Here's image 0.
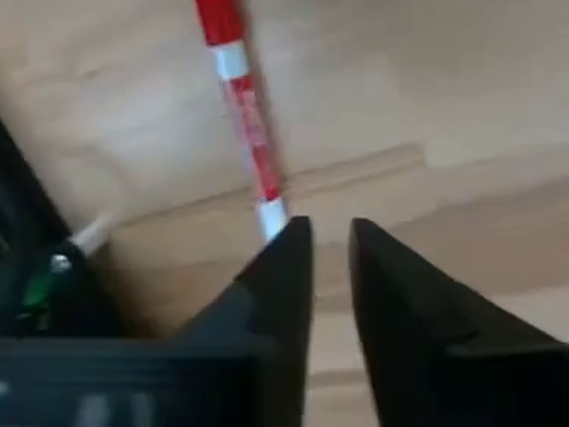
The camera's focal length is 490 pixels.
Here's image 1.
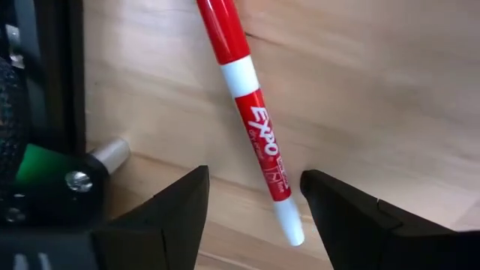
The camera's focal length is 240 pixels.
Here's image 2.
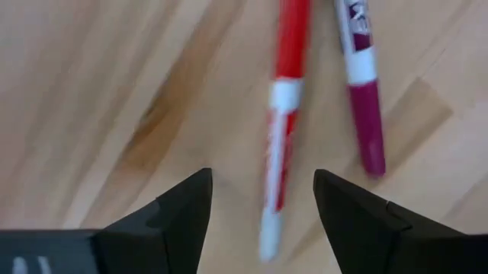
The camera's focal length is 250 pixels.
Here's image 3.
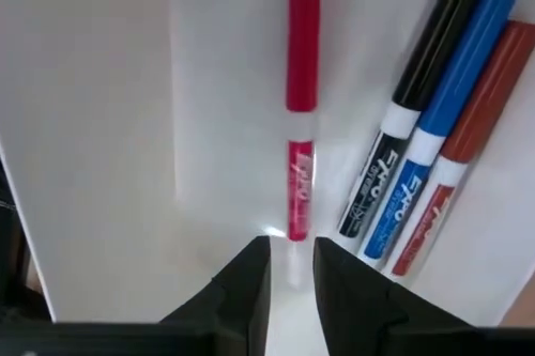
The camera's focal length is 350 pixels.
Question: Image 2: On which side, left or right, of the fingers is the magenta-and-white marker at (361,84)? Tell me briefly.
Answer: Right, I think.

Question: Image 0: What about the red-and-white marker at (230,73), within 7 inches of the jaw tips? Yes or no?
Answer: Yes.

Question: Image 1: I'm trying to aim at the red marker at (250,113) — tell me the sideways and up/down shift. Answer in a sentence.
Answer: The offset is 0.3 inches left and 1.4 inches up.

